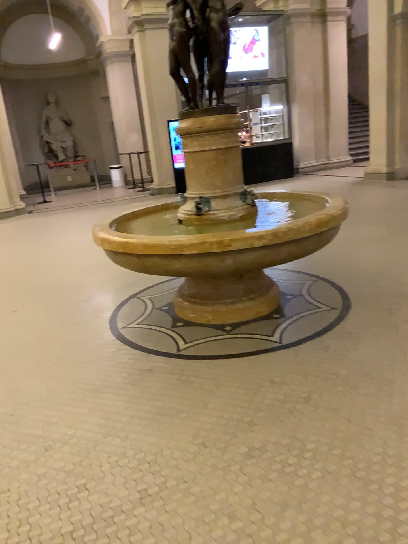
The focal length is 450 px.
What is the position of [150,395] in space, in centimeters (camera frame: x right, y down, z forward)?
(-30, 73, 255)

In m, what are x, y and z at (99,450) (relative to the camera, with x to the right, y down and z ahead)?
(-0.49, 0.87, 2.13)

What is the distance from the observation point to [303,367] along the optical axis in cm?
265

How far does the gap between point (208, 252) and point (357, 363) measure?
3.56 feet

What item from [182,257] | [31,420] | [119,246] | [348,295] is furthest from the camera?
[348,295]

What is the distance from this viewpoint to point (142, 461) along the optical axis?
2.03 metres

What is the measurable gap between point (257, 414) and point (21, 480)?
1.13 m

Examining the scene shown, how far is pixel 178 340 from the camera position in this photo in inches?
125

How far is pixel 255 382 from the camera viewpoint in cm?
256

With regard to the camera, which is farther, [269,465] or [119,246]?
[119,246]

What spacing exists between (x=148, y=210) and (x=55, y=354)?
164 centimetres

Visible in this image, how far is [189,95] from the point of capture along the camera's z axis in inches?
131

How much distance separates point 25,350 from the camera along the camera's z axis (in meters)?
3.31

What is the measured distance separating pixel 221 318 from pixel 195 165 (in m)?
1.15

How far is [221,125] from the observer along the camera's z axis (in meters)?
3.23

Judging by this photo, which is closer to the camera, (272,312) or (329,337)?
(329,337)

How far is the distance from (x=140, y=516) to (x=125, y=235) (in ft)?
6.09

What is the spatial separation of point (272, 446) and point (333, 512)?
42 centimetres

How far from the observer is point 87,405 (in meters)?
2.51

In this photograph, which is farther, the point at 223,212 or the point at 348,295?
the point at 348,295

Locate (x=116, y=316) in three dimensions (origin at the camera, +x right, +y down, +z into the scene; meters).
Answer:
(-0.71, 0.42, 3.73)

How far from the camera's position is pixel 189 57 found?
3.14 metres

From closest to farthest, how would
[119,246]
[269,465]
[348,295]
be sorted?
[269,465], [119,246], [348,295]
